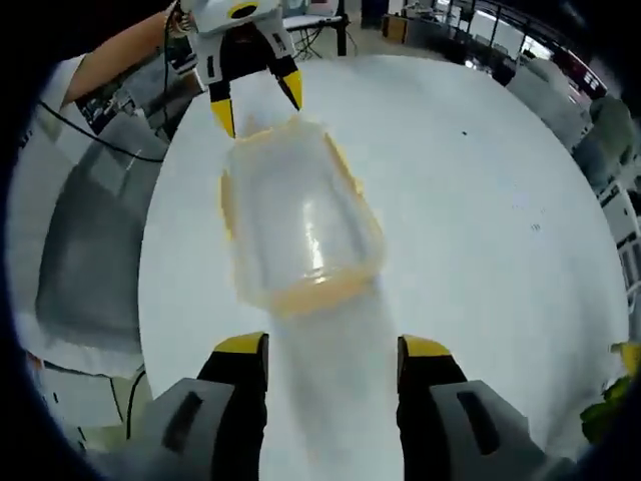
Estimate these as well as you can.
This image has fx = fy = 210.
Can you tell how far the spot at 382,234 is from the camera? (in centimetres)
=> About 22.5cm.
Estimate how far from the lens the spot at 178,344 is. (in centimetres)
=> About 18.2cm.
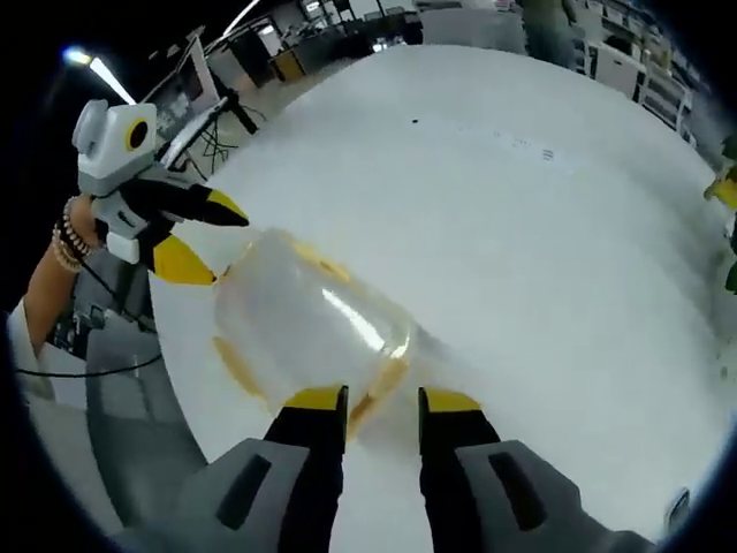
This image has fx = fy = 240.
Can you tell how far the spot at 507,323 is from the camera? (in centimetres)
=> About 18.4cm.
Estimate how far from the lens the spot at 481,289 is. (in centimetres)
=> About 20.2cm.
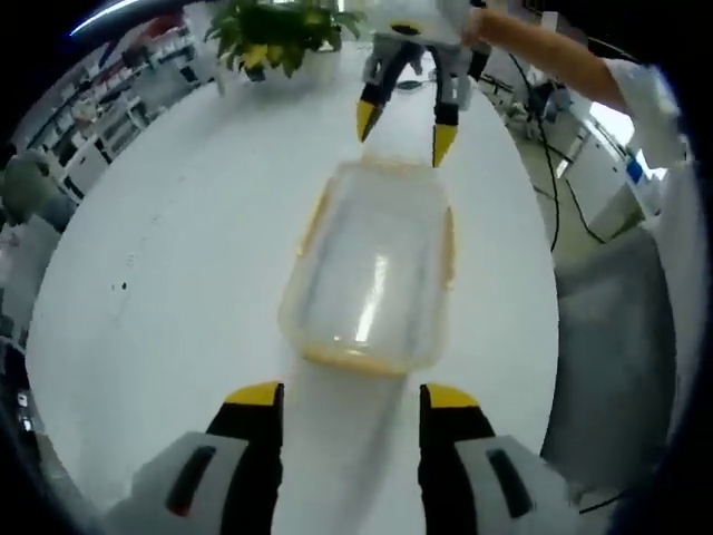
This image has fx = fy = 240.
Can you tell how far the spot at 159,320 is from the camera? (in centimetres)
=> About 20.5cm.
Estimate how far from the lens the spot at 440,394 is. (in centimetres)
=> About 9.4cm.
